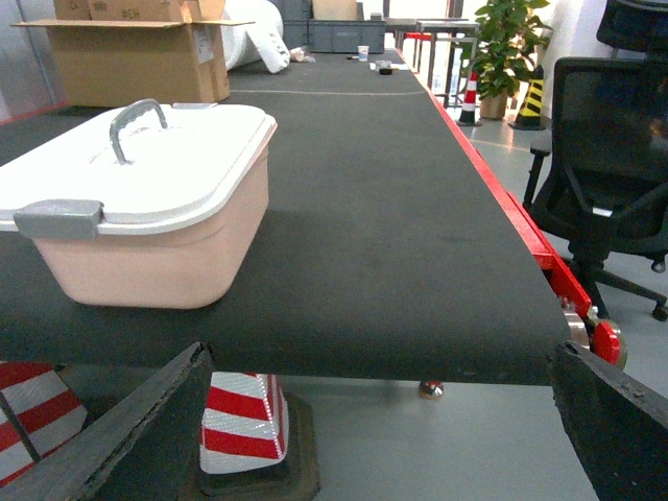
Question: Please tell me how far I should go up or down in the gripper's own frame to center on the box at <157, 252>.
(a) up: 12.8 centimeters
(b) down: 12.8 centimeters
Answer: b

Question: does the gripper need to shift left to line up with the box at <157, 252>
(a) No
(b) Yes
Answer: b

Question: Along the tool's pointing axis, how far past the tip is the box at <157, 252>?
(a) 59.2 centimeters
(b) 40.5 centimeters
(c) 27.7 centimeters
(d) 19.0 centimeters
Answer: c

